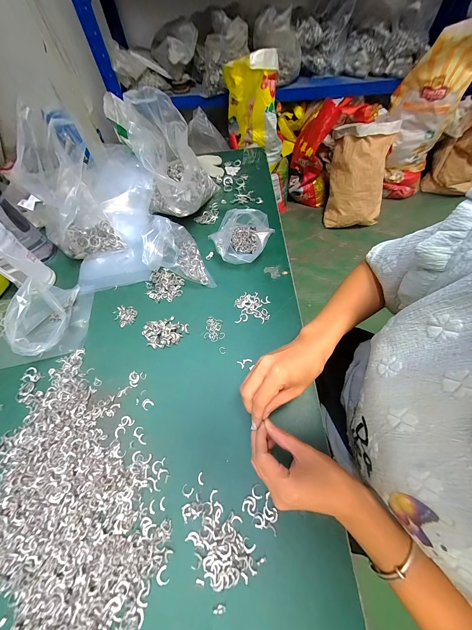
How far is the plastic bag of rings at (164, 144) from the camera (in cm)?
48.7
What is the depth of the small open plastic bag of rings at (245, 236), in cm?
45.9
